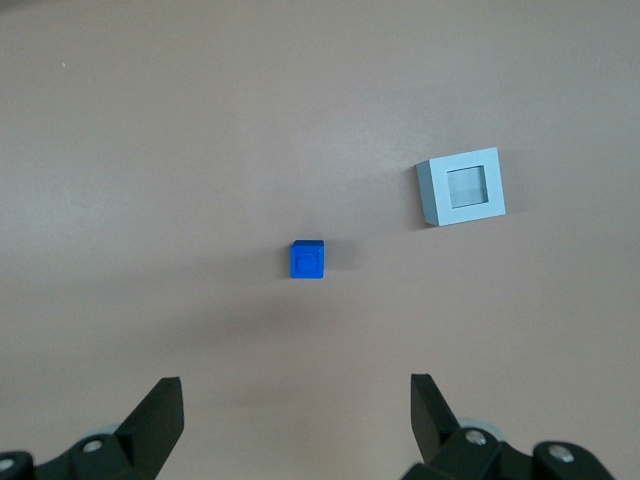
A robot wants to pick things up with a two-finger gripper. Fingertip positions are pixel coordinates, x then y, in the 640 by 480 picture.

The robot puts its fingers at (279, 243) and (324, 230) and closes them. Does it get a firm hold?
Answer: No

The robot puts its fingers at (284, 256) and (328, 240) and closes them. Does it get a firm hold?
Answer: Yes

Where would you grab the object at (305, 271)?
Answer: [[285, 259], [331, 259]]

